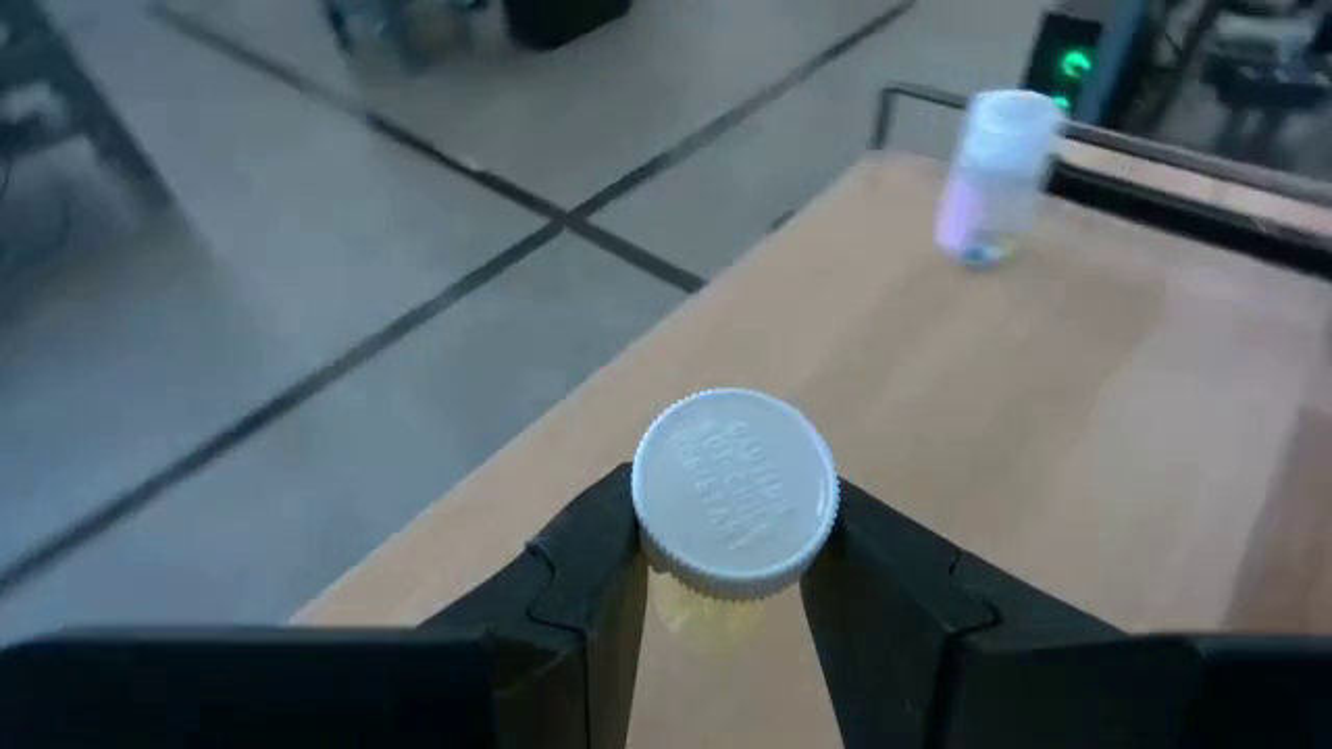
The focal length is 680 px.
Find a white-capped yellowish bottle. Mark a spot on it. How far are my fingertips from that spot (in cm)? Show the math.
Where the fingertips would meet: pixel (733, 498), depth ≈ 11.0 cm
White-capped yellowish bottle: pixel (733, 500), depth ≈ 8.4 cm
Ahead = object depth - fingertip depth = 8.4 - 11.0 = -2.6 cm
Right of the fingertips ≈ -0.2 cm
Down from the fingertips ≈ -0.4 cm
Distance = sqrt(ahead^2 + right^2 + down^2) = sqrt((-2.6)^2 + (-0.2)^2 + (-0.4)^2) = 2.6 cm
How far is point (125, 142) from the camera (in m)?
2.329
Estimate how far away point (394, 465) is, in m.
1.464
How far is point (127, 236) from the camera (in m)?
2.183
